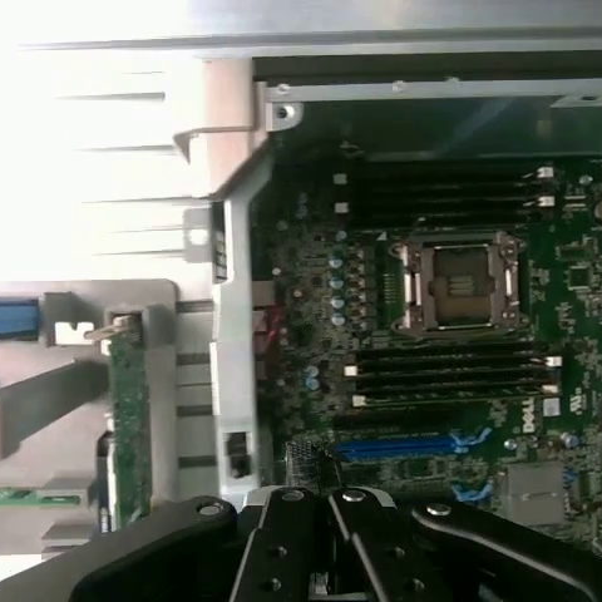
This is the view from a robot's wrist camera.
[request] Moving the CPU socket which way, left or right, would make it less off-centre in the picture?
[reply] left
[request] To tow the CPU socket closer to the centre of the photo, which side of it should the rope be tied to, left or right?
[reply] left
